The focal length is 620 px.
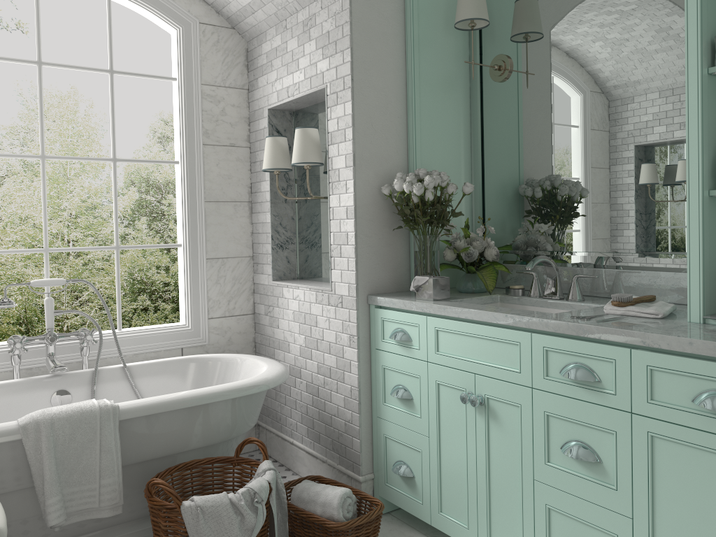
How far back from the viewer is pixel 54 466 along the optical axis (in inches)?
93.9

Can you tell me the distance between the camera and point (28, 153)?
26.0ft

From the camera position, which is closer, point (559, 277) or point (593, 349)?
point (593, 349)

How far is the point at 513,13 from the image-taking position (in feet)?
10.8

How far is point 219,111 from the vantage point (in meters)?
4.01

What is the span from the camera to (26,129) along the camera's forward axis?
7904 millimetres

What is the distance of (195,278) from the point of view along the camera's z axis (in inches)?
155

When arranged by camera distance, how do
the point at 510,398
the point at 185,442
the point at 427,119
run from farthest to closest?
1. the point at 427,119
2. the point at 185,442
3. the point at 510,398

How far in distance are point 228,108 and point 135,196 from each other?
17.0ft

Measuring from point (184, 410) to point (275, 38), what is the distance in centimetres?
225

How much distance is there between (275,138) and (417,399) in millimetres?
1740

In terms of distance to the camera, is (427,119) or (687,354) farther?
(427,119)

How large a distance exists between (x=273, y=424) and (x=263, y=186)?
1532mm

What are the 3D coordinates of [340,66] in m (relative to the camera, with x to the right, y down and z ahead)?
(-0.09, -0.91, 3.21)

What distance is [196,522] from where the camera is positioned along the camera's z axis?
2.26m

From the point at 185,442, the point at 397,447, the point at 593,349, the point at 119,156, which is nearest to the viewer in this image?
the point at 593,349

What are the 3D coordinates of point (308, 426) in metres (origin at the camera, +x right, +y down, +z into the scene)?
(-0.29, 1.07, 3.62)

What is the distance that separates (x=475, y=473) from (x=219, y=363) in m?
1.66

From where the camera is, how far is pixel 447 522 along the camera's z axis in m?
2.77

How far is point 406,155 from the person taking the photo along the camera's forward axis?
11.0 feet

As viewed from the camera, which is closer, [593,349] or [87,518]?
[593,349]

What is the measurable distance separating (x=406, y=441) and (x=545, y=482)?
82 cm

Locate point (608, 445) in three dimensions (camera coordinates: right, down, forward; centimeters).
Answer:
(85, 69, 210)
